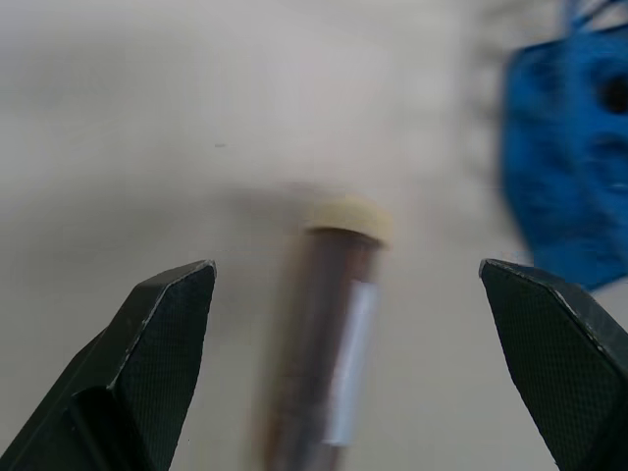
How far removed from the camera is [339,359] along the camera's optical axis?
0.141 meters

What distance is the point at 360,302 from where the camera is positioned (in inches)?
5.73

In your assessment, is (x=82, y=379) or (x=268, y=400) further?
(x=268, y=400)

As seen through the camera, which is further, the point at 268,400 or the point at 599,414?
the point at 268,400

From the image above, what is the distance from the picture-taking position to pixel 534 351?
0.078m

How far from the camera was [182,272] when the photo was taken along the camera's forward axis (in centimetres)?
8.7

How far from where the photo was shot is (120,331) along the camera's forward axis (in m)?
0.065

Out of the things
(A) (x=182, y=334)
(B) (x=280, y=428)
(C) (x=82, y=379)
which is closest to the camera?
(C) (x=82, y=379)

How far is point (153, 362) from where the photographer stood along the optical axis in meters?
0.067

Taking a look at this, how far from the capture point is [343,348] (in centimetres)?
14.2

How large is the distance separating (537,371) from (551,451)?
14 millimetres

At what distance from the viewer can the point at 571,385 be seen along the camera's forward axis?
67mm

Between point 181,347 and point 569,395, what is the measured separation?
73 millimetres

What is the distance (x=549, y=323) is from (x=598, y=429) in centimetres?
1.9

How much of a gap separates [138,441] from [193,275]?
35 mm

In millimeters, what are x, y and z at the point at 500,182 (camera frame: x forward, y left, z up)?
(189, -92, 27)

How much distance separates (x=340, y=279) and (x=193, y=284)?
68 millimetres

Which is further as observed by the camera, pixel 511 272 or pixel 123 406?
pixel 511 272

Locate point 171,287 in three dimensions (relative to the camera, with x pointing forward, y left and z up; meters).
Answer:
(0.076, 0.028, -0.010)

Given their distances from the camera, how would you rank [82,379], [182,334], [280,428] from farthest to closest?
[280,428]
[182,334]
[82,379]

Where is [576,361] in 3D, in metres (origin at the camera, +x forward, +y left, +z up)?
(0.066, -0.045, -0.021)

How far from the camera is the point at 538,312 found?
0.076m
